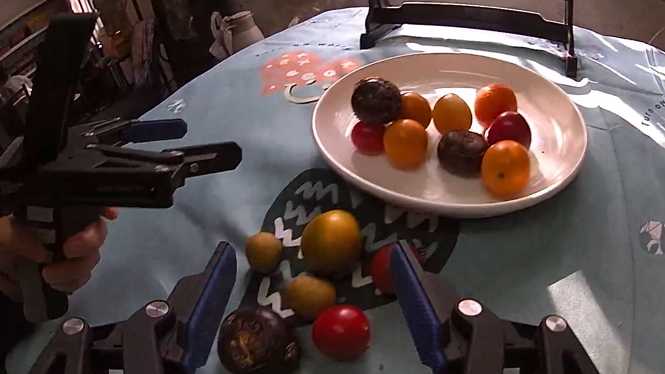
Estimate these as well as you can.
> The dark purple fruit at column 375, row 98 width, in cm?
Looks like 4.0 centimetres.
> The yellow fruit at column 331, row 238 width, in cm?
Looks like 3.7 centimetres.
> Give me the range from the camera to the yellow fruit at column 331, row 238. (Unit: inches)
The camera is 7.1 inches from the yellow fruit at column 331, row 238.
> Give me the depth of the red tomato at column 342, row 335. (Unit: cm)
That's 13.9 centimetres.
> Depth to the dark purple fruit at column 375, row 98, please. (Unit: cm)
Maybe 24.0 centimetres.
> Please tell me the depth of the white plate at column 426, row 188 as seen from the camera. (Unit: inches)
I'd say 8.7 inches.
